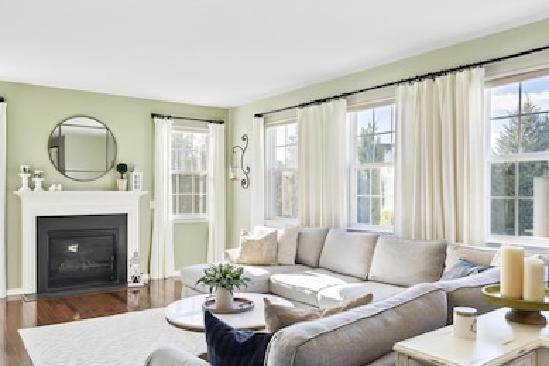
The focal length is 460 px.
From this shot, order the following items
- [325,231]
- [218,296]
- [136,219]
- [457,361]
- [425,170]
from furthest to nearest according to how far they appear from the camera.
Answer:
[136,219]
[325,231]
[425,170]
[218,296]
[457,361]

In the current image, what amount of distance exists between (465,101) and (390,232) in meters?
1.53

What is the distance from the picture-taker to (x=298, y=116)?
18.9 ft

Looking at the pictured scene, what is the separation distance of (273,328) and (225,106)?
580cm

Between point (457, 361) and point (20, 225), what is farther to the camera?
point (20, 225)

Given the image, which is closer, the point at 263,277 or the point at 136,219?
the point at 263,277

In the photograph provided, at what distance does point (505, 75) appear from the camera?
3765 millimetres

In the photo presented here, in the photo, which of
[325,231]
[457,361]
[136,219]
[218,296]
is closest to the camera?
[457,361]

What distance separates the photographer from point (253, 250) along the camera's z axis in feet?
16.9

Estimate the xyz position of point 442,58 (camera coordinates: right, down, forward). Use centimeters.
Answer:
(156, -115, 427)

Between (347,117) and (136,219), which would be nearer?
(347,117)

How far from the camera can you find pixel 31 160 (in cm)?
582

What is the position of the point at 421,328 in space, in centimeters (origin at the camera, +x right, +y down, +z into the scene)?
(58, 57, 177)

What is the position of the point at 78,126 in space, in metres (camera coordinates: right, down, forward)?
(-2.57, -0.73, 6.15)

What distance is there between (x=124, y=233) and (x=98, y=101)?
182 cm

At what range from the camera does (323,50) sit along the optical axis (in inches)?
174

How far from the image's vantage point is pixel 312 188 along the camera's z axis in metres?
5.54

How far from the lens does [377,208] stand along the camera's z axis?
16.3 feet

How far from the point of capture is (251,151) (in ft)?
22.3

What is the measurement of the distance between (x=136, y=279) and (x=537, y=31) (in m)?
5.32

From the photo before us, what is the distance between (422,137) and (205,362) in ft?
10.4

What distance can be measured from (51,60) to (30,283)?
272 centimetres

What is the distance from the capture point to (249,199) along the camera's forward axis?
22.6ft
